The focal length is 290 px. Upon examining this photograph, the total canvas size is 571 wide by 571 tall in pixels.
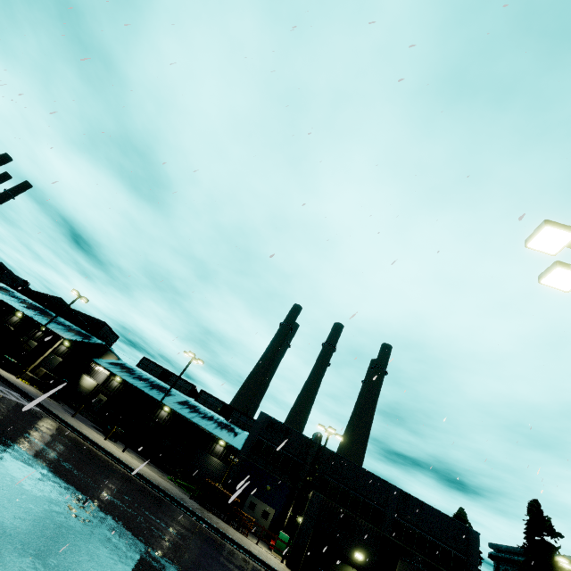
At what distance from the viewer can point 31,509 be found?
7309 mm

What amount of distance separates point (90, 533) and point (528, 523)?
116 ft

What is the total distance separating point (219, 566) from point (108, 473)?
8.08 m

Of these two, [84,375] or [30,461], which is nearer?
[30,461]

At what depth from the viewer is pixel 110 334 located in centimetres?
4500

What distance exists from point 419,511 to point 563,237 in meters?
34.3

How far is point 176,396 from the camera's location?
133 feet

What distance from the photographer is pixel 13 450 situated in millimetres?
10492

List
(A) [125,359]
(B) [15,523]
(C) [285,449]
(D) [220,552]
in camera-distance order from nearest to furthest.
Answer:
(B) [15,523]
(D) [220,552]
(C) [285,449]
(A) [125,359]

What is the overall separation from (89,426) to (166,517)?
1992cm

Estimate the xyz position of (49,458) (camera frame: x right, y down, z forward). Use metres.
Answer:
(-10.04, 7.35, 12.15)

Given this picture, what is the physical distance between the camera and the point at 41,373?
1276 inches

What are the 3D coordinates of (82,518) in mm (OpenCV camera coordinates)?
(-6121, 7035, 8609)

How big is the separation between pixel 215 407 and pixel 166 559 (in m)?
37.0

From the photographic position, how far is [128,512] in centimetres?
1177

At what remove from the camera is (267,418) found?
3412 centimetres

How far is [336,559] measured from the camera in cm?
2112

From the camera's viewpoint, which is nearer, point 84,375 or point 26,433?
point 26,433

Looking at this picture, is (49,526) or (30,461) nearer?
(49,526)

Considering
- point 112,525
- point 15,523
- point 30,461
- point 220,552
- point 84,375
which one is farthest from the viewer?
point 84,375

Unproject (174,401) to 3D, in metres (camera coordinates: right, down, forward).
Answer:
(-14.86, 15.57, 38.19)

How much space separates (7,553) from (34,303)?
50.1 meters

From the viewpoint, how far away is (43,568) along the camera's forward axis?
5.52 meters
